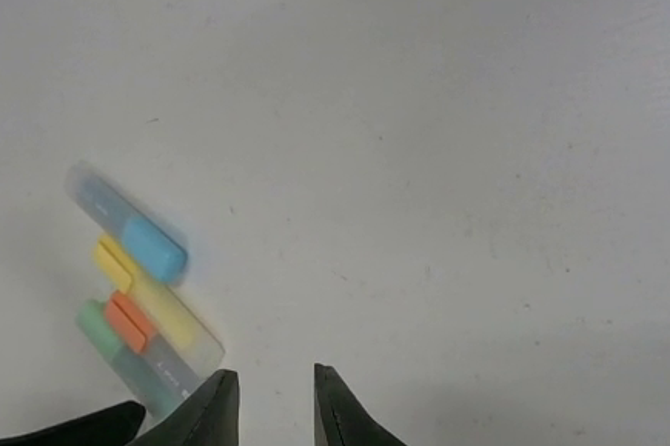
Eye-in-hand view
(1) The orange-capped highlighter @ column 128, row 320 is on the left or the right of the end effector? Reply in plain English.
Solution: The side of the gripper that the orange-capped highlighter @ column 128, row 320 is on is the left.
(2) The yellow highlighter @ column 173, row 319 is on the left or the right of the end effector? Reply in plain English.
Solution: The side of the gripper that the yellow highlighter @ column 173, row 319 is on is the left.
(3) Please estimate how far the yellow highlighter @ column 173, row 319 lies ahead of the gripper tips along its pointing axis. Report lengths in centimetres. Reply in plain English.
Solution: To be level with the yellow highlighter @ column 173, row 319, the gripper must still advance 13.9 centimetres.
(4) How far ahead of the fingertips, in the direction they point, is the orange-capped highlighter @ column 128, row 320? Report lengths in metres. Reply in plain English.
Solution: The fingertips would draw even with the orange-capped highlighter @ column 128, row 320 after a forward move of 0.149 metres.
